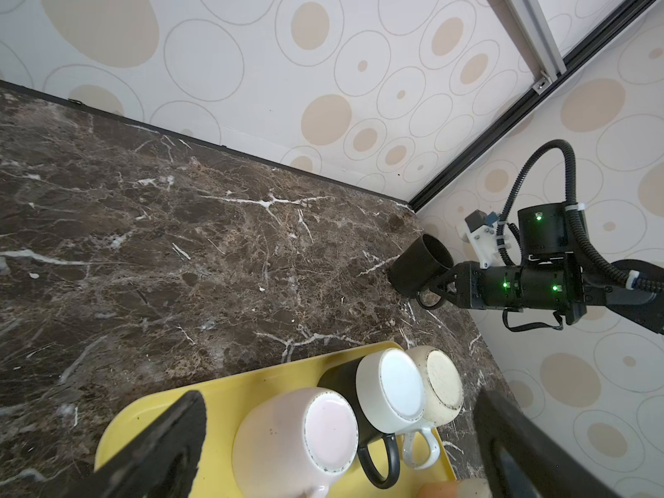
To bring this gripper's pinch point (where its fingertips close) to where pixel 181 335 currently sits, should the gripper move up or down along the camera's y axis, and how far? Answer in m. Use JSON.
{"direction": "down", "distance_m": 0.031}

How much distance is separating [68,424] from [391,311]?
1.388 ft

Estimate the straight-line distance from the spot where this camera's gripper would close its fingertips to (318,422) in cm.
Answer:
13.9

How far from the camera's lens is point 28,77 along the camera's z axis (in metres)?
0.351

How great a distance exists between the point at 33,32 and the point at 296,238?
1.229ft

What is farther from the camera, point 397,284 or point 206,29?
point 397,284

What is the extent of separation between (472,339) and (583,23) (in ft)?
2.135

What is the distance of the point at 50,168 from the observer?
0.992 feet

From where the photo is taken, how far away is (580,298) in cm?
32.2

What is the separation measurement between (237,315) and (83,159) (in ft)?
0.788

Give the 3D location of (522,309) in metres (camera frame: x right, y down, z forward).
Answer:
(0.267, 0.080, 0.381)

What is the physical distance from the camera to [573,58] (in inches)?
23.28

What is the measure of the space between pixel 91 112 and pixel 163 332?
29.3cm

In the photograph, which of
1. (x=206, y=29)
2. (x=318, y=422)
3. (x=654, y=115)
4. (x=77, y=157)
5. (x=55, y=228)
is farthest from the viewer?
(x=654, y=115)

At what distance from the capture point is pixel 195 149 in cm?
43.8

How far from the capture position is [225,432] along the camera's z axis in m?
0.264

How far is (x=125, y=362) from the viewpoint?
0.828ft

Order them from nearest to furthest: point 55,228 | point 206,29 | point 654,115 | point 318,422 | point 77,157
point 318,422
point 55,228
point 77,157
point 206,29
point 654,115

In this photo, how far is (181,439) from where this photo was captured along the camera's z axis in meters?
0.081

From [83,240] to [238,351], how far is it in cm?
18.4

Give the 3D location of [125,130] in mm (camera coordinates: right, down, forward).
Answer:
(-275, -148, 383)

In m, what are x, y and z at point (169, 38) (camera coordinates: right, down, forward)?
(-0.210, -0.256, 0.370)

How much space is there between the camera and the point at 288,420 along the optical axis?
0.703 ft

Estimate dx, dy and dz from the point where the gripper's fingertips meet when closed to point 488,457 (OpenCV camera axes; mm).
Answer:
(46, 9, -9)

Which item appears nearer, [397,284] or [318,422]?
[318,422]

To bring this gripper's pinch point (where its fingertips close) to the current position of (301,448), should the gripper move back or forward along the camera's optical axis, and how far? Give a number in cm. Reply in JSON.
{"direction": "forward", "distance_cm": 10.4}

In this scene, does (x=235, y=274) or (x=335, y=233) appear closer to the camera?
(x=235, y=274)
